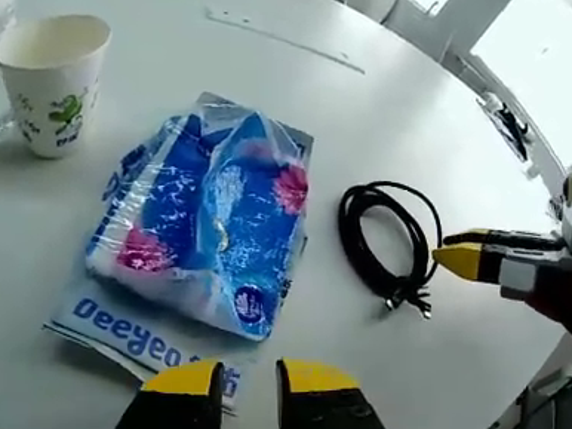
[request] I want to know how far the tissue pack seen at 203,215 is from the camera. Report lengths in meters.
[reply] 0.156
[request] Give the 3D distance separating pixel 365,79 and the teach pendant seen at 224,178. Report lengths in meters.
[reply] no teach pendant in view
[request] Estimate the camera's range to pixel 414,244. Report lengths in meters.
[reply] 0.284
